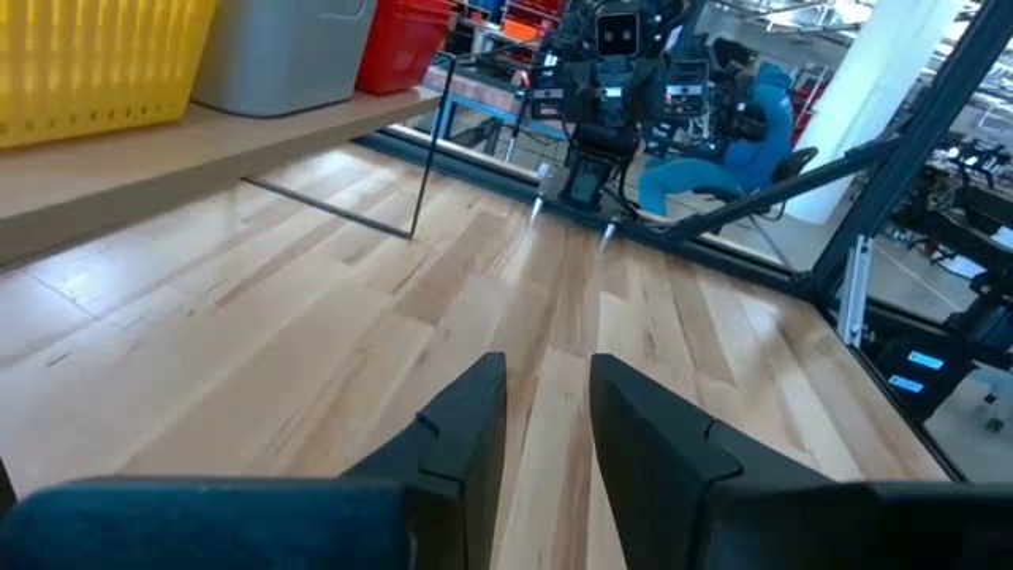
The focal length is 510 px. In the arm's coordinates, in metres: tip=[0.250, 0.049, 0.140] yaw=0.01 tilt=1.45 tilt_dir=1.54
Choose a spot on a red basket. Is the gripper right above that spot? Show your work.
Red basket: at (391, 54)
Spot straight below the gripper: below the picture
Error right in the picture ~ -0.103 m
Error up in the picture ~ 0.302 m
Picture right, in the arm's axes = (cos(yaw), sin(yaw)) = (cos(0.01), sin(0.01)) = (1.000, 0.010)
Picture up, in the arm's axes = (-sin(yaw), cos(yaw)) = (-0.010, 1.000)
Move = error right * picture right + error up * picture up = -0.103 * (1.000, 0.010) + 0.302 * (-0.010, 1.000) = (-0.106, 0.301) m
Goal = tip + move = (0.250, 0.049) + (-0.106, 0.301) = (0.144, 0.350) m
Distance to move = sqrt((-0.106)**2 + 0.301**2) = 0.319 m
Lined up (within 0.02 m)? 0.319 >= 0.02, so no
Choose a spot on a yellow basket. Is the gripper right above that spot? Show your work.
Yellow basket: at (100, 56)
Spot straight below the gripper: below the picture
Error right in the picture ~ -0.153 m
Error up in the picture ~ 0.091 m
Picture right, in the arm's axes = (cos(yaw), sin(yaw)) = (cos(0.01), sin(0.01)) = (1.000, 0.010)
Picture up, in the arm's axes = (-sin(yaw), cos(yaw)) = (-0.010, 1.000)
Move = error right * picture right + error up * picture up = -0.153 * (1.000, 0.010) + 0.091 * (-0.010, 1.000) = (-0.154, 0.089) m
Goal = tip + move = (0.250, 0.049) + (-0.154, 0.089) = (0.096, 0.138) m
Distance to move = sqrt((-0.154)**2 + 0.089**2) = 0.178 m
Lined up (within 0.02 m)? 0.178 >= 0.02, so no
